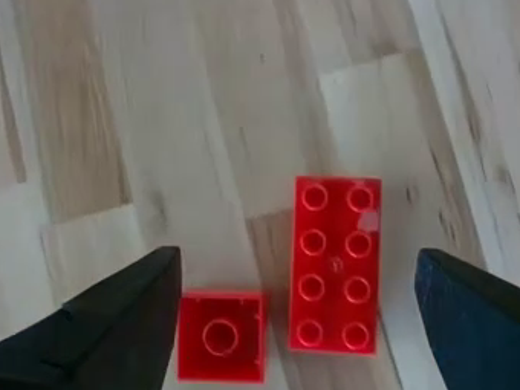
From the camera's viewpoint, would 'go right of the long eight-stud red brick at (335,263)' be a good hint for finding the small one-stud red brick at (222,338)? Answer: No
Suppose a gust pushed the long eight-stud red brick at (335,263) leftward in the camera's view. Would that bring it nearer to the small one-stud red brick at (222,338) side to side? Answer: Yes
